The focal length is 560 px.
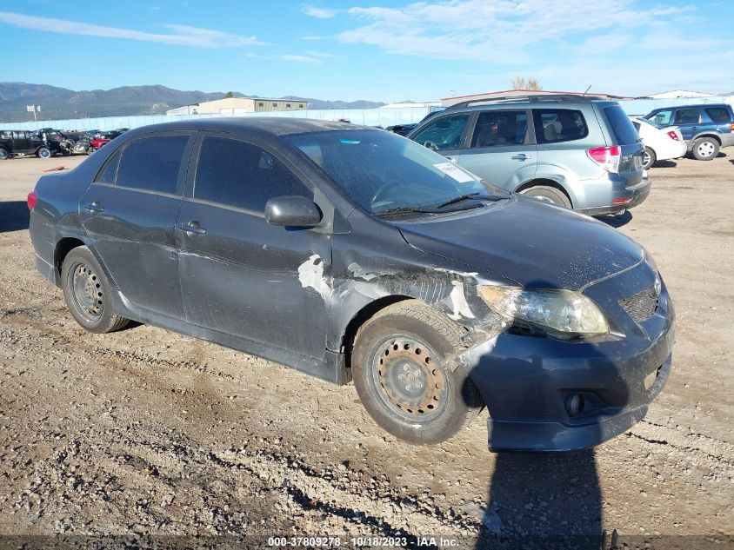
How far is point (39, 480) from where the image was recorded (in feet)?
9.28

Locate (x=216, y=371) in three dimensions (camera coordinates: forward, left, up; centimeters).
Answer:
(409, 109, -70)

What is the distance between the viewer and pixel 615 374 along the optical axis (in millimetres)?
2663

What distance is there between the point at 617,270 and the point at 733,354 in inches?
71.8

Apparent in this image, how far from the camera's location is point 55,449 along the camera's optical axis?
311 cm

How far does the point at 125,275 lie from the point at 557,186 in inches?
218

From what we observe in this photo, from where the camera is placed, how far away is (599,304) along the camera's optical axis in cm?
276

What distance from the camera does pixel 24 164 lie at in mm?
27123

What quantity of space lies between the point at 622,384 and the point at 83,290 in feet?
13.6

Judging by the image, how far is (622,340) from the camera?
274 cm

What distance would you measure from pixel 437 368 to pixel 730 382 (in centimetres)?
221

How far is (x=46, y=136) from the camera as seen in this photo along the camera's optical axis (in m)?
33.0

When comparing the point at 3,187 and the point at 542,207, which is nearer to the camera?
the point at 542,207

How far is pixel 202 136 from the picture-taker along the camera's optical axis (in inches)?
153

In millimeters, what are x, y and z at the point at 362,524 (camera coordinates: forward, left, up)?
(2506, 21, -1113)

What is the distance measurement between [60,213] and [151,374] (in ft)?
5.46

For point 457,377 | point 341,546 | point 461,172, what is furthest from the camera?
point 461,172

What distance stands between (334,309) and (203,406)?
1.17 m

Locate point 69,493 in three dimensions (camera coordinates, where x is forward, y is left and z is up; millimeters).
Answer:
(2726, 1445, -1063)

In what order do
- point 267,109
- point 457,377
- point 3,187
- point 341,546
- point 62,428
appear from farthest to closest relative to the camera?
point 267,109
point 3,187
point 62,428
point 457,377
point 341,546

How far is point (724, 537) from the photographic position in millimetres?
2384

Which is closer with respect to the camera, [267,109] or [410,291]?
[410,291]

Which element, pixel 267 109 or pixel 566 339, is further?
pixel 267 109
